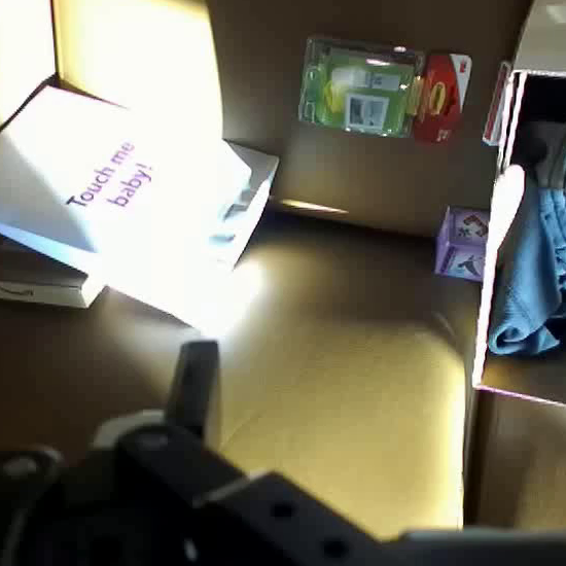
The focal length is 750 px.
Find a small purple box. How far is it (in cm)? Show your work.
Position in the image: (462, 242)
Edges: (457, 278), (464, 209)
Span in pixels = √((464 - 457)² + (278 - 209)²) = 69 px
Real span ≈ 8.2 cm
Distance = focal length × real span / span in pixels = 750 × 8.2 / 69 = 89.1 cm
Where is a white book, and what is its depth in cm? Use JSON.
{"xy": [67, 165], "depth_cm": 83.8}
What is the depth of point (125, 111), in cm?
92.0
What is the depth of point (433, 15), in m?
0.768
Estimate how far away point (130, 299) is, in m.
0.828
